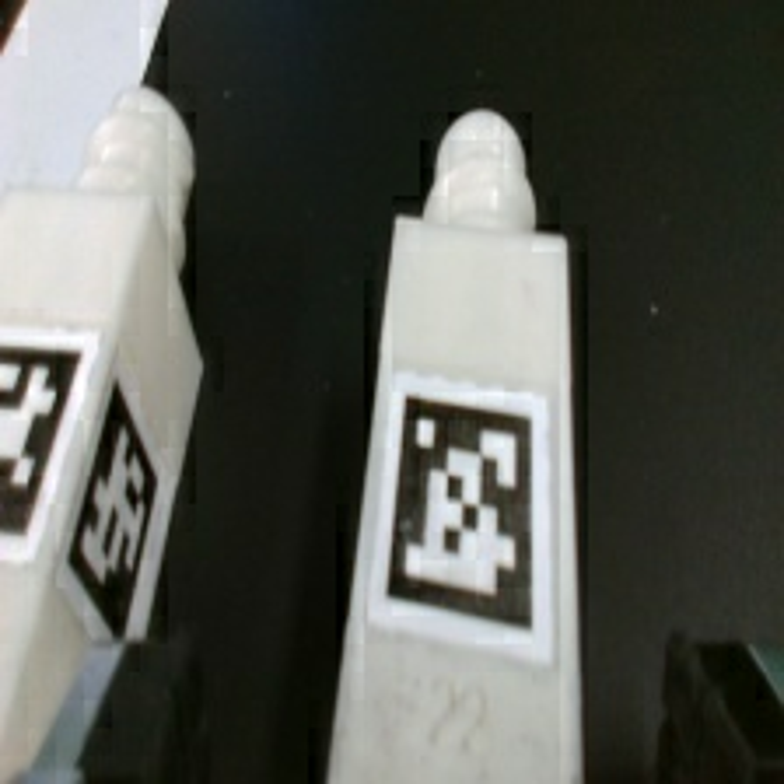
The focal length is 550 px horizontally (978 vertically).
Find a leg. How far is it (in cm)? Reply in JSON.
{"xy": [474, 316], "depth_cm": 8.9}
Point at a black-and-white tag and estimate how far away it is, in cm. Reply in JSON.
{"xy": [467, 498], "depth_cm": 7.8}
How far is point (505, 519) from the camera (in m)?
0.077
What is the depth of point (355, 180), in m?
0.145
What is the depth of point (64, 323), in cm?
9.2
